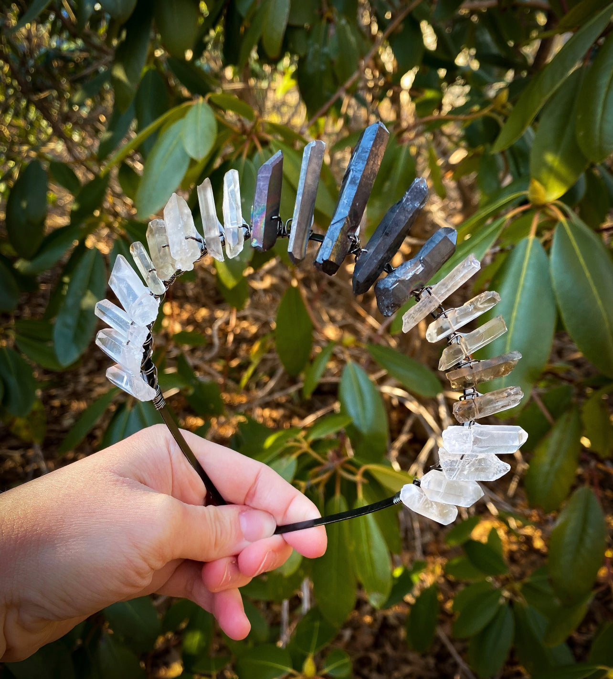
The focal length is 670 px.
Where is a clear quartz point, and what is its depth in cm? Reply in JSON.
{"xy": [232, 214], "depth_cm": 27.3}
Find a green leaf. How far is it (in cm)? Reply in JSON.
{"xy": [524, 315], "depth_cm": 33.7}
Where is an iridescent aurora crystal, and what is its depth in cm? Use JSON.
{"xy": [353, 198], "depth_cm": 25.2}
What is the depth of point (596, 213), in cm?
46.5
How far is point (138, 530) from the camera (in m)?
0.265
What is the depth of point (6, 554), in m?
0.253
